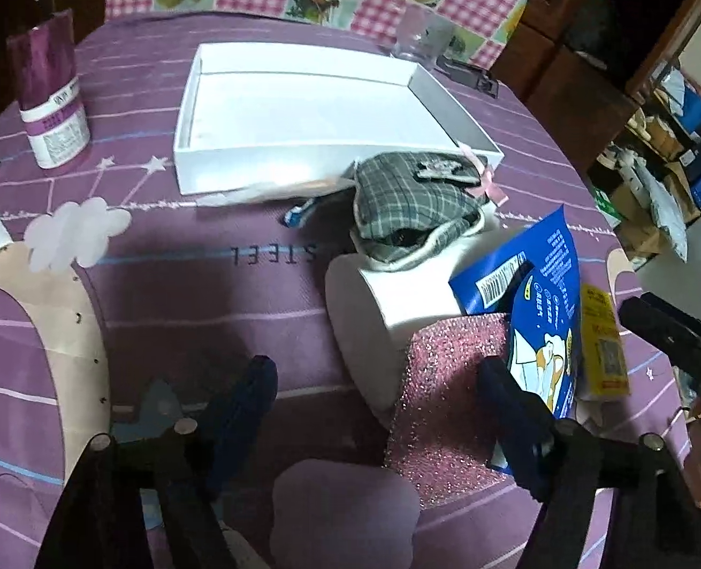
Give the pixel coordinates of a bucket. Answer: Not in frame.
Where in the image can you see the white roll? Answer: <385, 299>
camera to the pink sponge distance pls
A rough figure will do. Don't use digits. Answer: Four inches.
